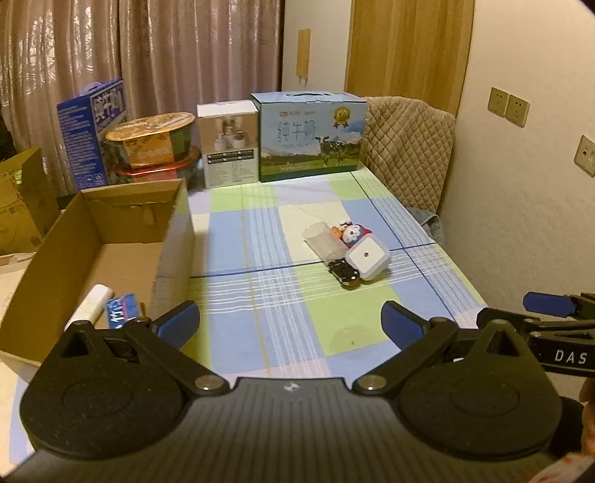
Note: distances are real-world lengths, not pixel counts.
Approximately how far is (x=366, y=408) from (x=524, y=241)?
0.972 meters

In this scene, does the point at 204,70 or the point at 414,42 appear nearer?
the point at 414,42

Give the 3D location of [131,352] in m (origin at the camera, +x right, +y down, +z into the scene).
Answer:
(-0.055, 0.041, 0.078)

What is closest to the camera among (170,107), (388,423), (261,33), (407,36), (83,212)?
(388,423)

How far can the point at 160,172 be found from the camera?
54.1 cm

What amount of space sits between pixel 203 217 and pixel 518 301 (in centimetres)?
101.7

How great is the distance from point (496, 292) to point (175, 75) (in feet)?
6.010

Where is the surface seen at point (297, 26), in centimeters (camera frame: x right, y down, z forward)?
(2.9, -93.0, 98.6)

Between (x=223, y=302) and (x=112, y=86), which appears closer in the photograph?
(x=223, y=302)

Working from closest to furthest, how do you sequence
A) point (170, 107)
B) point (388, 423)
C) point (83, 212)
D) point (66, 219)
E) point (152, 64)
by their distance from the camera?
point (388, 423), point (66, 219), point (83, 212), point (152, 64), point (170, 107)

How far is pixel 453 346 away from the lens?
0.078 meters

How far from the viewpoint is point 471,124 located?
2.655 feet

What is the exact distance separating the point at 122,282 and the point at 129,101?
1231 millimetres

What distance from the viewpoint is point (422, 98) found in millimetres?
796

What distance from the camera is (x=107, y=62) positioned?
1.035 metres

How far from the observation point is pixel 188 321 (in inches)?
4.80

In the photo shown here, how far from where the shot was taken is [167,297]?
11.29 inches

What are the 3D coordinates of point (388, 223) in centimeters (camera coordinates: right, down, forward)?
(20.8, -2.5, 57.0)

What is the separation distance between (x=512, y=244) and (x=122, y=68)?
188.2 cm

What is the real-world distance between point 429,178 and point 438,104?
0.922 feet

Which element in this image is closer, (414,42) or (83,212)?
(83,212)

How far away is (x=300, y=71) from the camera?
101.2 centimetres

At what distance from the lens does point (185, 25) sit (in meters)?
1.070
